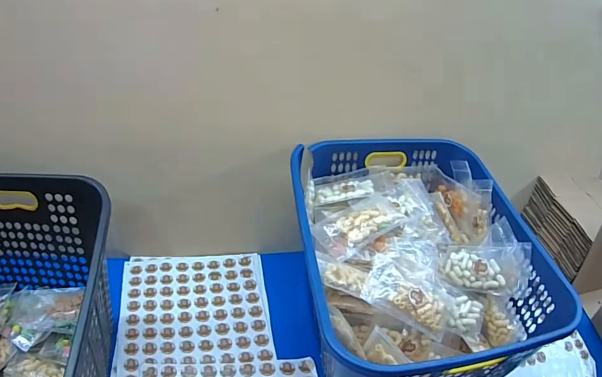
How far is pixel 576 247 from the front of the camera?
0.918m

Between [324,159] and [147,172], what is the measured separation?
15.37 inches

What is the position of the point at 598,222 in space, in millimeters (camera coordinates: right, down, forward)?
(906, 118, 927)

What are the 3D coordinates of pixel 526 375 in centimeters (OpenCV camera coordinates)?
(52.7, 43.6, 71.7)

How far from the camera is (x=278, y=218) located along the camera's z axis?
93.5cm

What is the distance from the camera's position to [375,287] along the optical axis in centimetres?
62.2

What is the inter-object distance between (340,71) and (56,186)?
617 millimetres

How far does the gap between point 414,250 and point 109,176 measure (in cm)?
65.1

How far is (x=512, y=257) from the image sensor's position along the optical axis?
0.668 m

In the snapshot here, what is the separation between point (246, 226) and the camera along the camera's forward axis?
3.047ft

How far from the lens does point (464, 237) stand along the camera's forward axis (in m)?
0.810

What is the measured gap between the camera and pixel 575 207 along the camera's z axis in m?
0.979

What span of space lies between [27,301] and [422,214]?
82.1cm

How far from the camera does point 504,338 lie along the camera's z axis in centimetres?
62.2

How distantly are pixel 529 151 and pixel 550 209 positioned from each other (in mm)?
192

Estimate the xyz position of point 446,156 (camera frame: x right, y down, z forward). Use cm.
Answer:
(35.7, -7.3, 90.4)

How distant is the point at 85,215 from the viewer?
62.9cm
